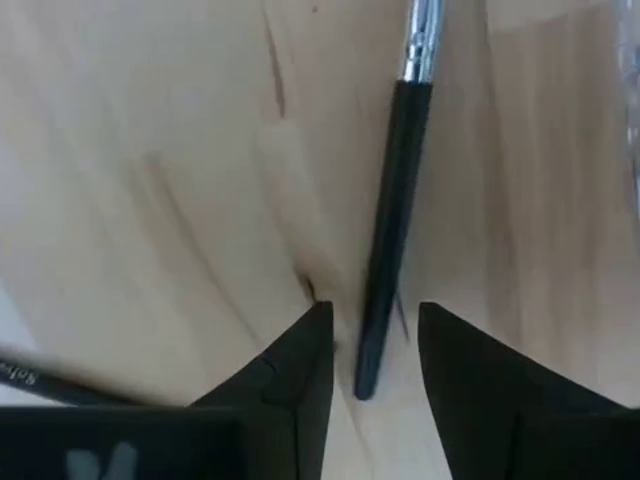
<question>Tell me the distance from the camera to the spot at column 128, row 56. [m] Round it.</question>
<answer>around 0.09 metres</answer>
<question>Next: the spot at column 479, row 115 or the spot at column 16, row 276, which is closer to the camera?</question>
<answer>the spot at column 479, row 115</answer>
<question>Estimate the distance between the camera and the spot at column 19, row 144. [m] Round it.</question>
<answer>around 0.10 metres</answer>
<question>Is the spot at column 462, row 62 nearer than 0.2 metres to the camera or not? Yes or no?</question>
<answer>yes</answer>
<question>What is the true 3D distance from the spot at column 19, row 144 to the spot at column 16, row 276, in m? Round it.</question>
<answer>around 0.04 metres</answer>
<question>At what distance from the camera does the spot at column 443, row 386 appear, in m? Round it.</question>
<answer>around 0.09 metres</answer>
<question>From the spot at column 387, row 234, how far is the spot at column 443, row 386, in m? Round it.</question>
<answer>around 0.04 metres</answer>
